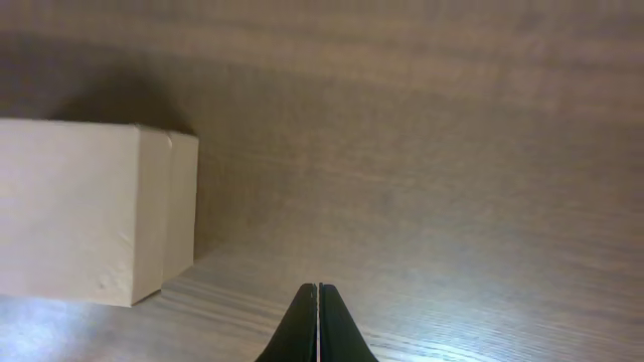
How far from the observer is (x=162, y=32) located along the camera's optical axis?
346 millimetres

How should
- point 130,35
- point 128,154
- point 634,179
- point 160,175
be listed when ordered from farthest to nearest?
point 130,35 → point 634,179 → point 160,175 → point 128,154

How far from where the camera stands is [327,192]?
33.4 centimetres

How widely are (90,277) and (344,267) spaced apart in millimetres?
220

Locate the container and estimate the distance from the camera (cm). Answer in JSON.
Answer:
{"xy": [82, 210], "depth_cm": 25.0}

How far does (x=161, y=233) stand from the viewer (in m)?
0.279

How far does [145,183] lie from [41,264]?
105 mm

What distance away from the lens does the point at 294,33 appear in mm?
334

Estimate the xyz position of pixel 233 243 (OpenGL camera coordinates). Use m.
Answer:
(-0.089, -0.067, -0.343)

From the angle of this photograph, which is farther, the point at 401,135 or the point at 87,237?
the point at 401,135

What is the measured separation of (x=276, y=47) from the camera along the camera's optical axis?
0.336m

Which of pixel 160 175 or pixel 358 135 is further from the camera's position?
pixel 358 135

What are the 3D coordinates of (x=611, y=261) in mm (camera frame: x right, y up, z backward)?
(281, -79, -311)

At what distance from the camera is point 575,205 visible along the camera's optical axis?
314 mm

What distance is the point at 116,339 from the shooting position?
35.6cm

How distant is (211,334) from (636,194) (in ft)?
1.461

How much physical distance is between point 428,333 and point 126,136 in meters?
0.327

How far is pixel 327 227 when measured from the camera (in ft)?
1.096
